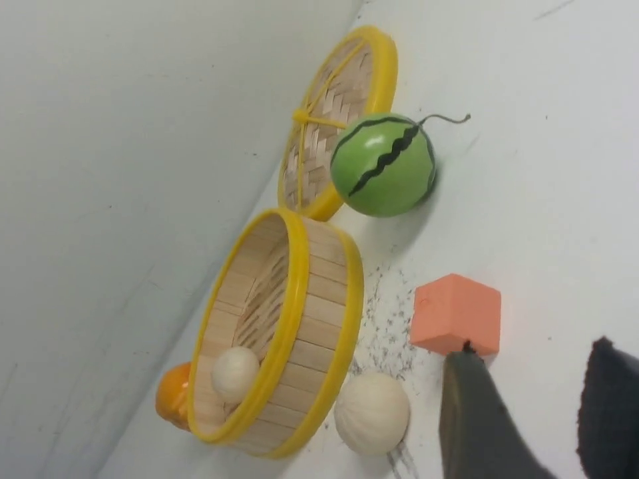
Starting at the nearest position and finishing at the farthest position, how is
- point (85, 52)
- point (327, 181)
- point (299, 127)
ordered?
1. point (327, 181)
2. point (299, 127)
3. point (85, 52)

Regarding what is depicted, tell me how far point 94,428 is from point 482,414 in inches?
43.40

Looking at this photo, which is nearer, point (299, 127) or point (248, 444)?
point (248, 444)

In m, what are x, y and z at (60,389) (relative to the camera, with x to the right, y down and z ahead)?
(-0.433, 0.252, 0.995)

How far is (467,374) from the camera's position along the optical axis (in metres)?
0.101

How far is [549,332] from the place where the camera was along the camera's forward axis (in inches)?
12.29

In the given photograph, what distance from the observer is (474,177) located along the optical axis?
1.347ft

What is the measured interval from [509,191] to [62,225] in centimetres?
66.0

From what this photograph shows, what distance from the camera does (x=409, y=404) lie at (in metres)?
0.393

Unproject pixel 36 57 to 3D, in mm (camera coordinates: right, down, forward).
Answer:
(-336, -216, 710)

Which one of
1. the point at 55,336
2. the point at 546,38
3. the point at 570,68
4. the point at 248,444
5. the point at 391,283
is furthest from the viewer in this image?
the point at 55,336

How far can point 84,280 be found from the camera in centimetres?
88.6

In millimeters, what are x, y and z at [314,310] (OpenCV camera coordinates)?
(-4, 55, 466)

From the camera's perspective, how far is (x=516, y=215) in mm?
363

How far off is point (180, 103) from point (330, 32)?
8.15 inches

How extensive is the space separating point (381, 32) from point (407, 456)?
39.6 centimetres

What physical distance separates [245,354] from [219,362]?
2.9 centimetres

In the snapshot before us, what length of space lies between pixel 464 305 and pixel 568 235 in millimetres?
64

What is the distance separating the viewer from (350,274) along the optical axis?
497 millimetres

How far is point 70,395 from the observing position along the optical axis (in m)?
1.006

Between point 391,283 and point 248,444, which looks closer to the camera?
point 391,283

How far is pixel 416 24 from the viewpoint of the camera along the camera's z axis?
0.569 m

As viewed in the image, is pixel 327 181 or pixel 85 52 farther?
pixel 85 52
